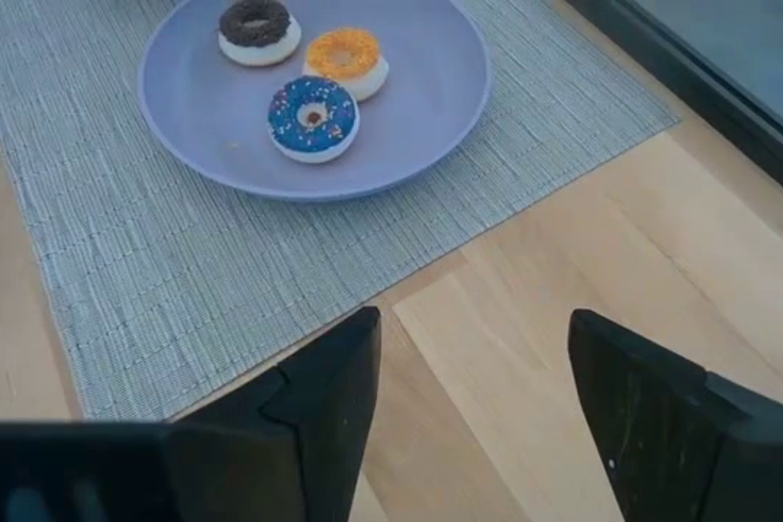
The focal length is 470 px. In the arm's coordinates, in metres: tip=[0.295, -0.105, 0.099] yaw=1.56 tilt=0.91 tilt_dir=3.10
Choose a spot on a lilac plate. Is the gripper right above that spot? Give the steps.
Lilac plate: at (435, 87)
Going straight down, the gripper lands at: (447, 439)
Offset right in the image ~ -0.006 m
Offset up in the image ~ 0.206 m
Image right, in the arm's axes = (cos(yaw), sin(yaw)) = (cos(1.56), sin(1.56)) = (0.011, 1.000)
Image up, in the arm's axes = (-sin(yaw), cos(yaw)) = (-1.000, 0.011)
Move = offset right * image right + offset up * image up = -0.006 * (0.011, 1.000) + 0.206 * (-1.000, 0.011) = (-0.206, -0.004) m
Goal = tip + move = (0.295, -0.105) + (-0.206, -0.004) = (0.089, -0.109) m
Distance to move = sqrt((-0.206)**2 + (-0.004)**2) = 0.206 m
Lined up (within 0.02 m)? 0.206 >= 0.02, so no
